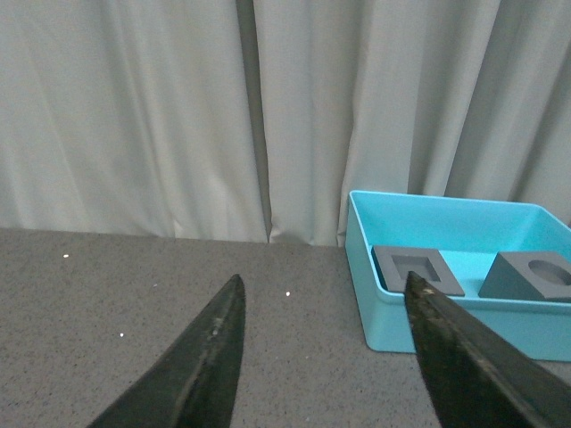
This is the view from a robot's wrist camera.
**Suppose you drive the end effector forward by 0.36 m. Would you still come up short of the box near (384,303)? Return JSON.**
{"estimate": false}

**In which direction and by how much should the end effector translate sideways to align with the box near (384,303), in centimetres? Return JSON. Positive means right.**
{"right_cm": 9.5}

